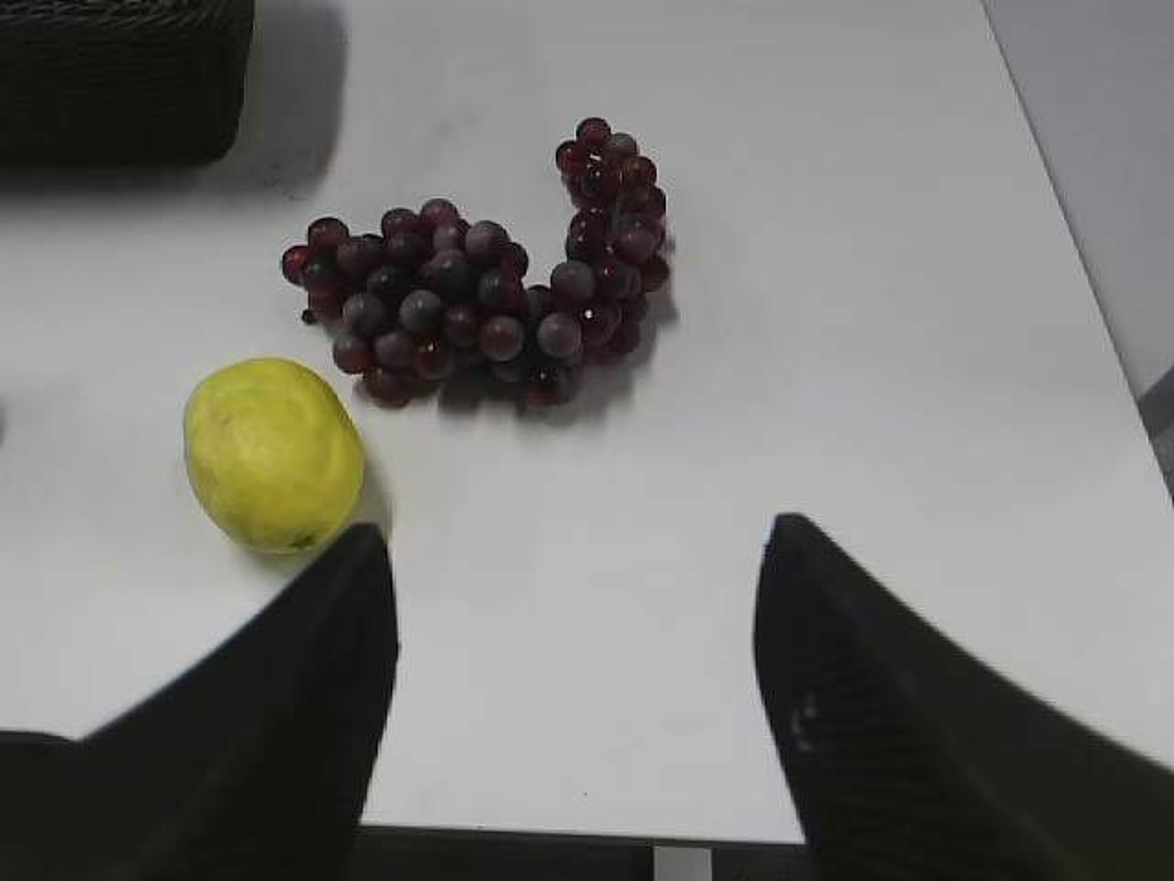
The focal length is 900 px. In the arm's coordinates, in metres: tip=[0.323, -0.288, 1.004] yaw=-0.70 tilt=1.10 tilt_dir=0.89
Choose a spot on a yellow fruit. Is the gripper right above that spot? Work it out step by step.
Yellow fruit: at (272, 454)
Going straight down, the gripper lands: below the picture
Gap right in the picture ~ -0.112 m
Gap up in the picture ~ 0.131 m
Picture right, in the arm's axes = (cos(yaw), sin(yaw)) = (cos(-0.70), sin(-0.70)) = (0.765, -0.644)
Picture up, in the arm's axes = (-sin(yaw), cos(yaw)) = (0.644, 0.765)
Move = gap right * picture right + gap up * picture up = -0.112 * (0.765, -0.644) + 0.131 * (0.644, 0.765) = (-0.001, 0.172) m
Target = tip + move = (0.323, -0.288) + (-0.001, 0.172) = (0.322, -0.116) m
Length of the move = sqrt((-0.001)**2 + 0.172**2) = 0.172 m
Lined up (within 0.02 m)? 0.172 >= 0.02, so no
